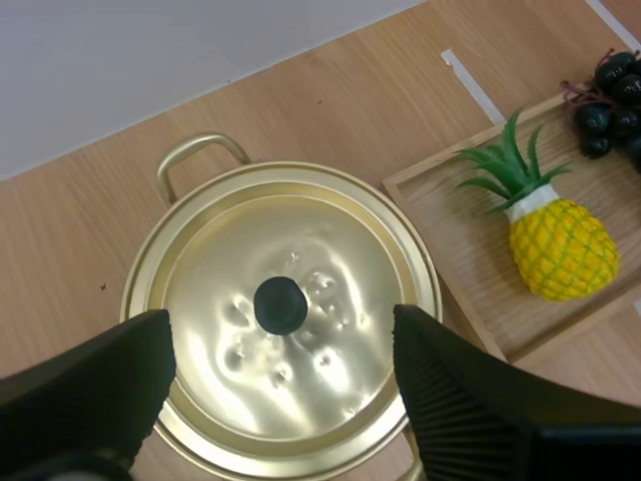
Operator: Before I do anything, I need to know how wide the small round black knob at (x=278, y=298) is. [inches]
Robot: 1.0 inches
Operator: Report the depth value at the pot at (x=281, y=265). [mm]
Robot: 216 millimetres
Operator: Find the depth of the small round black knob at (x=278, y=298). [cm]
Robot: 18.5 centimetres
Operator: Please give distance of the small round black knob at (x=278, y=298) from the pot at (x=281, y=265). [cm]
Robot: 3.4 centimetres
